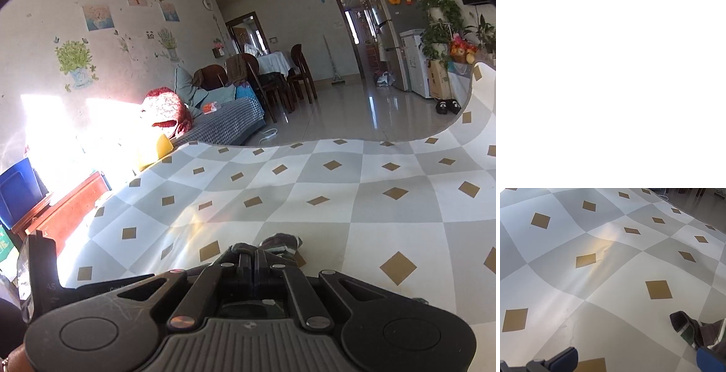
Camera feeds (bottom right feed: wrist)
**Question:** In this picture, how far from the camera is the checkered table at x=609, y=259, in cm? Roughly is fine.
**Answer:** 38cm

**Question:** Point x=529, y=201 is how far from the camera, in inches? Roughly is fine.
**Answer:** 17in

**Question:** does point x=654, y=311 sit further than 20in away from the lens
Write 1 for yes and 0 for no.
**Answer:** 0

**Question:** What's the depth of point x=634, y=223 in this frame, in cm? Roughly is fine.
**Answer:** 57cm

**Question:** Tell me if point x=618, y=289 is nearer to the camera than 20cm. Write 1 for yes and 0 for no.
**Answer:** 0

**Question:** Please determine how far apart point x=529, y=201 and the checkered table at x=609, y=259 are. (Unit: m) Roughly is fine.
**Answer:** 0.29m

